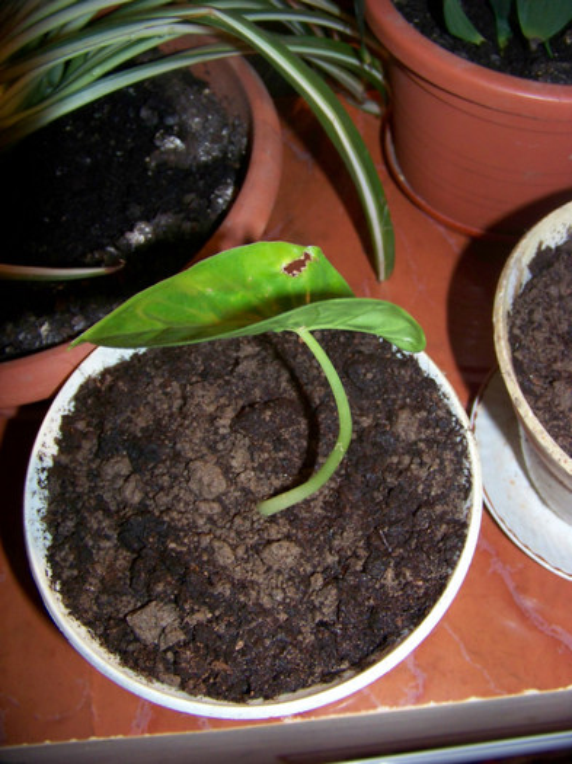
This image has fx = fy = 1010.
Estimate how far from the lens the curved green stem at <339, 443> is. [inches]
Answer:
~13.2in
